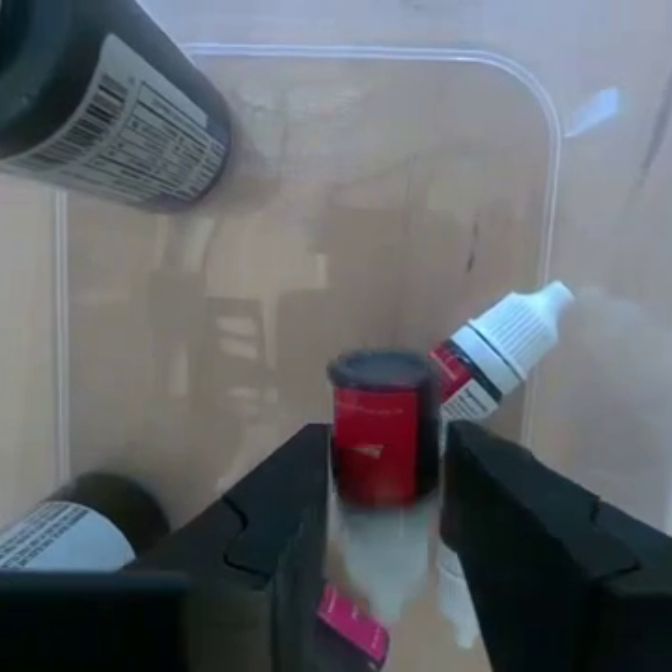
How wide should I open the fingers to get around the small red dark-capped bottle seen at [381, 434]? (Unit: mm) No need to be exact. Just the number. 18
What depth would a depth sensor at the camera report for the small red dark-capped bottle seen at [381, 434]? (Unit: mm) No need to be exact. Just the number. 97
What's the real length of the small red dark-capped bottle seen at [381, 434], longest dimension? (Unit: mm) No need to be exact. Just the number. 26
